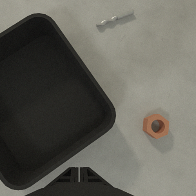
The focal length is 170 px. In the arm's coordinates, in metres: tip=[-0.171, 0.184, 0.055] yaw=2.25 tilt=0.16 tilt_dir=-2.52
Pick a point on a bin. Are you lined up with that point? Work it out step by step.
Bin: pixel (29, 100)
Where the gripper would land: (78, 147)
Gap right in the picture: about -0.076 m
Gap up in the picture: about 0.060 m
Picture right, in the arm's axes = (cos(yaw), sin(yaw)) = (cos(2.25), sin(2.25)) = (-0.628, 0.778)
Picture up, in the arm's axes = (-sin(yaw), cos(yaw)) = (-0.778, -0.628)
Move = gap right * picture right + gap up * picture up = -0.076 * (-0.628, 0.778) + 0.060 * (-0.778, -0.628) = (0.001, -0.097) m
New position = tip + move = (-0.171, 0.184) + (0.001, -0.097) = (-0.170, 0.087) m
Distance to move = sqrt(0.001^2 + (-0.097)^2) = 0.097 m
Lined up (within 0.02 m)? 0.097 >= 0.02, so no
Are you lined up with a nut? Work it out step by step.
Nut: pixel (162, 126)
Where the gripper would land: (78, 147)
Gap right in the picture: about 0.128 m
Gap up in the picture: about 0.023 m
Picture right, in the arm's axes = (cos(yaw), sin(yaw)) = (cos(2.25), sin(2.25)) = (-0.628, 0.778)
Picture up, in the arm's axes = (-sin(yaw), cos(yaw)) = (-0.778, -0.628)
Move = gap right * picture right + gap up * picture up = 0.128 * (-0.628, 0.778) + 0.023 * (-0.778, -0.628) = (-0.098, 0.085) m
New position = tip + move = (-0.171, 0.184) + (-0.098, 0.085) = (-0.269, 0.269) m
Distance to move = sqrt((-0.098)^2 + 0.085^2) = 0.130 m
Lined up (within 0.02 m)? 0.130 >= 0.02, so no
